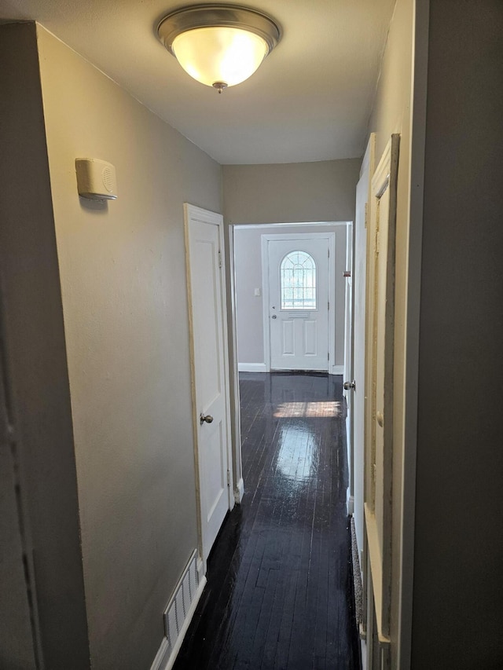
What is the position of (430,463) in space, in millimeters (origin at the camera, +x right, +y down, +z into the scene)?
(398, 287, 1075)

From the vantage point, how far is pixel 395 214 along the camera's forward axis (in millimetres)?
1191

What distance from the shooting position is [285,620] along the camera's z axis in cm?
236

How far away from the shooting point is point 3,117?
1338 mm

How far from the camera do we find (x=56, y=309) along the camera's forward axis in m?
1.40

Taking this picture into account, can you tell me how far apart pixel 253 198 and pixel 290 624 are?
247 cm

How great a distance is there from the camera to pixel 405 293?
1.06 m

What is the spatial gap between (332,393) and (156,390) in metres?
4.26

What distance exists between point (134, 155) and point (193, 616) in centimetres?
220

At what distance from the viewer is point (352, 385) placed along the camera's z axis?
10.1ft

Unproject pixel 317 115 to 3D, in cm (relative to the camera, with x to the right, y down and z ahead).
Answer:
(29, -97, 213)

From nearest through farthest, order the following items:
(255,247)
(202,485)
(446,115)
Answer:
(446,115)
(202,485)
(255,247)

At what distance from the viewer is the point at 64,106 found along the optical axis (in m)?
1.41

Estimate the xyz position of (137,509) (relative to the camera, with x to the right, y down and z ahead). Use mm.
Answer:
(-441, 678, 1875)

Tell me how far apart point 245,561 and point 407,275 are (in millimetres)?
2331

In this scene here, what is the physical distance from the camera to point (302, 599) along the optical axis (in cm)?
250

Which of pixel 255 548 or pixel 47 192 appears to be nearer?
pixel 47 192

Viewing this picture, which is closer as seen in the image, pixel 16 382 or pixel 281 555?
pixel 16 382

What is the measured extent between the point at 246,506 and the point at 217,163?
7.69ft

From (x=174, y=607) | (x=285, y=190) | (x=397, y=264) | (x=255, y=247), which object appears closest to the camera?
(x=397, y=264)

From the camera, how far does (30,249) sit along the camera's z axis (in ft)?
4.54

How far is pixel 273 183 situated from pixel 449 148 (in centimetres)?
229

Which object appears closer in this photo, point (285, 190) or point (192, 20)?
point (192, 20)
